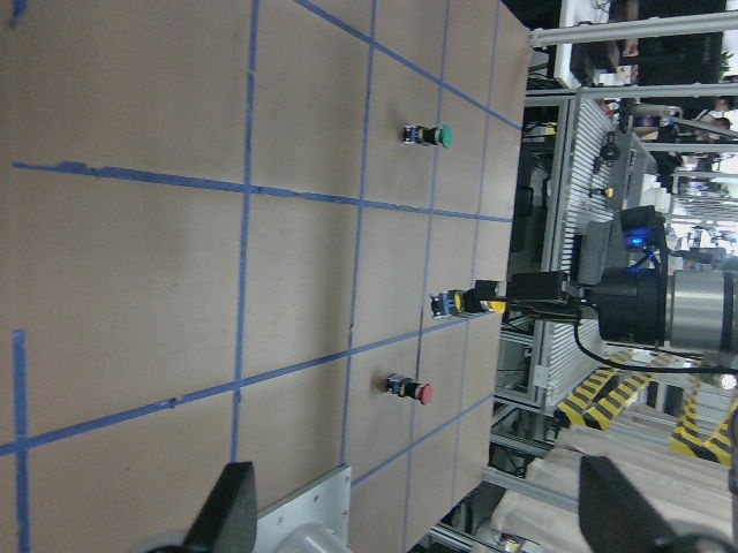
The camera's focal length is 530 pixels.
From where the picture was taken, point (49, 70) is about 0.437 metres away.
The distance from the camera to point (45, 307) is 0.462 metres.
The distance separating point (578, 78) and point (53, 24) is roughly 1.928 metres.
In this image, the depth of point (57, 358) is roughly 0.476 metres.
